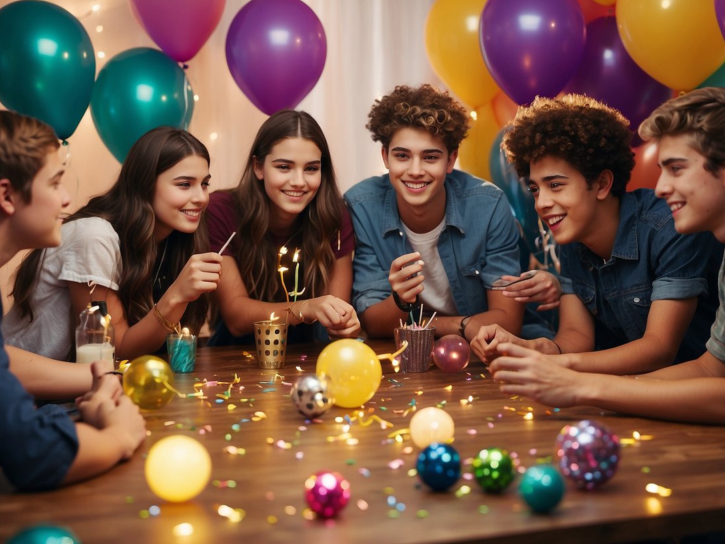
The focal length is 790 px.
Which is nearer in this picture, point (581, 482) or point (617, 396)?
point (581, 482)

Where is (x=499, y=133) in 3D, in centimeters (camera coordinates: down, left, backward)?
(-63, -62, -360)

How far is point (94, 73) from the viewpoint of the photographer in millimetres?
3069

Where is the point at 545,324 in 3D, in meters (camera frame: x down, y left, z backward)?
(0.22, -0.75, -3.26)

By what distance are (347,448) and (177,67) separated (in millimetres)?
2427

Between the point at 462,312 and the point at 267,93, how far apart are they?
1256mm

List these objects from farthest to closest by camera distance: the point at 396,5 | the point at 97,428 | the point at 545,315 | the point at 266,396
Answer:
the point at 396,5 > the point at 545,315 > the point at 266,396 > the point at 97,428

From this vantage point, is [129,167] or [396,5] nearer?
[129,167]

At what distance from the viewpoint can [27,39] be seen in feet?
9.25

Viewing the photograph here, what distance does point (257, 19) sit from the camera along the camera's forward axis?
3274 millimetres

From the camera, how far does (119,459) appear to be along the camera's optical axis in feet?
4.48

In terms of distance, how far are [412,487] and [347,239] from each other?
5.50ft

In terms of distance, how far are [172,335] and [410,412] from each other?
76 cm

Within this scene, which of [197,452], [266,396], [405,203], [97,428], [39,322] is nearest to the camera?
[197,452]

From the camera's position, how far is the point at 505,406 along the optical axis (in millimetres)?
1752

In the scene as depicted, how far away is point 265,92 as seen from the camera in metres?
3.31

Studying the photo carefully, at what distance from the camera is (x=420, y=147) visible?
2749mm

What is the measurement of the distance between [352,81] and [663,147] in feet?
9.67

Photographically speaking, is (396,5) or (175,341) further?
(396,5)

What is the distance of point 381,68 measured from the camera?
15.2 feet

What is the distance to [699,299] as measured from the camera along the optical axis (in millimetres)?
2347

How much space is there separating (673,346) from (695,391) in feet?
1.84

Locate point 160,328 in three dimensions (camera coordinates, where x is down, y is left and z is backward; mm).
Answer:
(162, 577, -2234)
